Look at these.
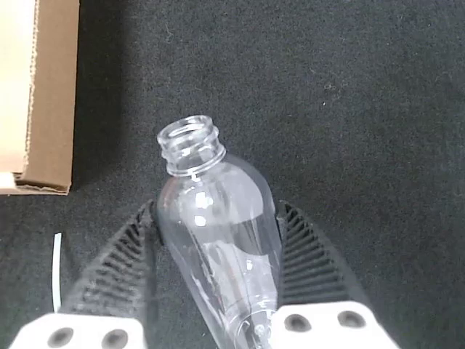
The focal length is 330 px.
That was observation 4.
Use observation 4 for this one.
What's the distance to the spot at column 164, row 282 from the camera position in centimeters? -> 18.0
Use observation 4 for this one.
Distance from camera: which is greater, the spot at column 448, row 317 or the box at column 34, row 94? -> spot at column 448, row 317
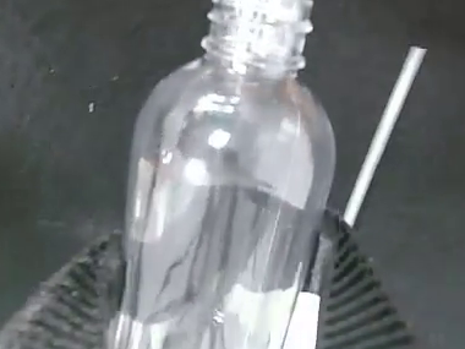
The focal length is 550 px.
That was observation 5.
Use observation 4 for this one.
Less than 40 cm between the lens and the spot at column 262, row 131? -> Yes.
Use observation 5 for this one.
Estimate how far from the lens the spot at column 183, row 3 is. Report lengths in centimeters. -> 19.5
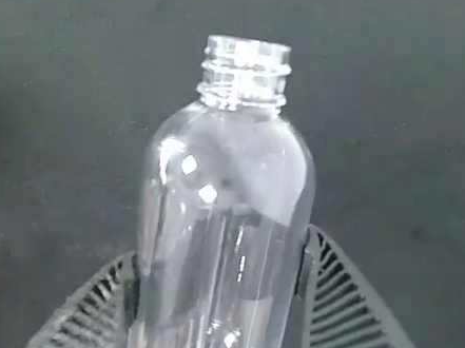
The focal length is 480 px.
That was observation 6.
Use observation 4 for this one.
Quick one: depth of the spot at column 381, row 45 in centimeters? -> 19.6
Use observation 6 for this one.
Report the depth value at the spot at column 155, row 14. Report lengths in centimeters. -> 34.0
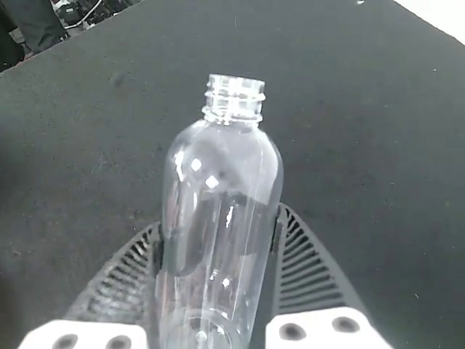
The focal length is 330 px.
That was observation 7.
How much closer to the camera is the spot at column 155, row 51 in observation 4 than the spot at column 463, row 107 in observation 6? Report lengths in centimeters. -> 9.3
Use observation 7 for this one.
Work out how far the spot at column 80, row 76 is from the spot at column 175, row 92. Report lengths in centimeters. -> 10.7
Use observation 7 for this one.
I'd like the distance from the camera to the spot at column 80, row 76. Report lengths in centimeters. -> 35.0
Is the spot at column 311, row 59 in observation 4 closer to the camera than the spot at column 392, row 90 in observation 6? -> Yes.
